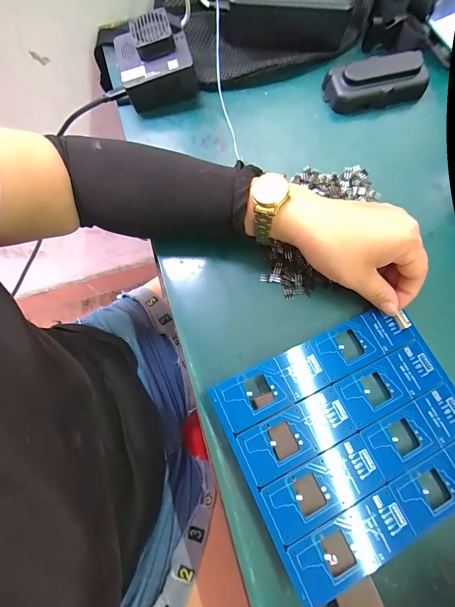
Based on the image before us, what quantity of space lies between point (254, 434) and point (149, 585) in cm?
25.6

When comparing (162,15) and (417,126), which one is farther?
(417,126)

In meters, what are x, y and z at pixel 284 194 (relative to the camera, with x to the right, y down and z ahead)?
(0.042, -0.080, 0.224)

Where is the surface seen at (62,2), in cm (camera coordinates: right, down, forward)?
(-18.4, -33.6, 33.9)

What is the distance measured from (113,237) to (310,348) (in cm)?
75.5

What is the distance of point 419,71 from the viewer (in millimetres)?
314

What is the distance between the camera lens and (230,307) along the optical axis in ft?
0.95

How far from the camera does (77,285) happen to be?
3.483 feet

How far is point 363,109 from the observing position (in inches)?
12.91

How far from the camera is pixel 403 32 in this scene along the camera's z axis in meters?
0.33

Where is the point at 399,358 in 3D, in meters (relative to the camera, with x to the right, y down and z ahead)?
(0.147, 0.047, 0.260)

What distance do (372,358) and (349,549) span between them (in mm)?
140

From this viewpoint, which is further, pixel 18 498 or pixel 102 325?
pixel 102 325

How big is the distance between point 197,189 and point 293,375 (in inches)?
6.83

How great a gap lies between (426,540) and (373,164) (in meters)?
0.35

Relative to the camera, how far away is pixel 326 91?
33.4 centimetres

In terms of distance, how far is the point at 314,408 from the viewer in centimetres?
24.2

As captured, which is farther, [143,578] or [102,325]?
[102,325]

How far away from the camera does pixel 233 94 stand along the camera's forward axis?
0.35 meters

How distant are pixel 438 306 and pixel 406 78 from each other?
24.0 cm

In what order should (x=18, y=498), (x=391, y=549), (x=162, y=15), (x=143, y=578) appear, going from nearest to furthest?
(x=18, y=498) < (x=391, y=549) < (x=162, y=15) < (x=143, y=578)

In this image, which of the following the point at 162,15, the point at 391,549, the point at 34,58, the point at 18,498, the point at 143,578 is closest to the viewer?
the point at 18,498

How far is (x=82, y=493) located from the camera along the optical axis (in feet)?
0.52
